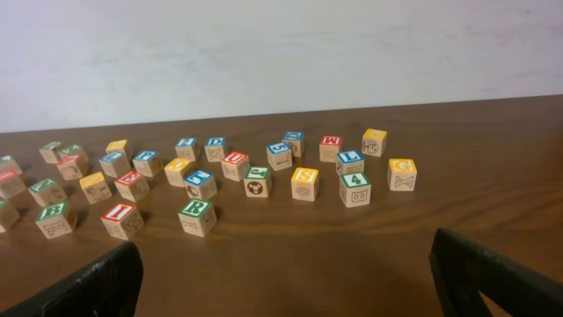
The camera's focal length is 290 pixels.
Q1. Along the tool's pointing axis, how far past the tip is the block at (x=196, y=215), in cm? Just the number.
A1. 19.2

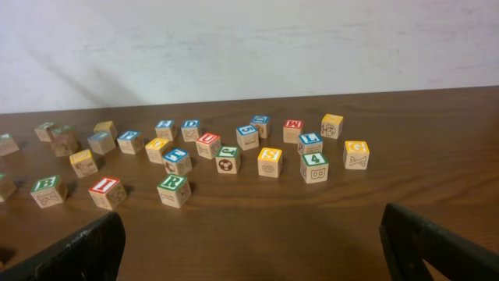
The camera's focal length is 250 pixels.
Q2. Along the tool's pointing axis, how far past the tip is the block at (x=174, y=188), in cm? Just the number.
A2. 19.3

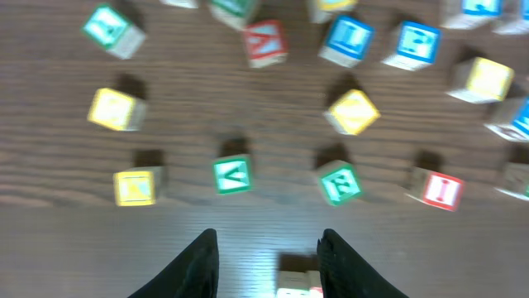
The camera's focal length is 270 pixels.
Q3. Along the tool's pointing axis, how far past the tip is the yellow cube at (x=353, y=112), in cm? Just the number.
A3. 15.3

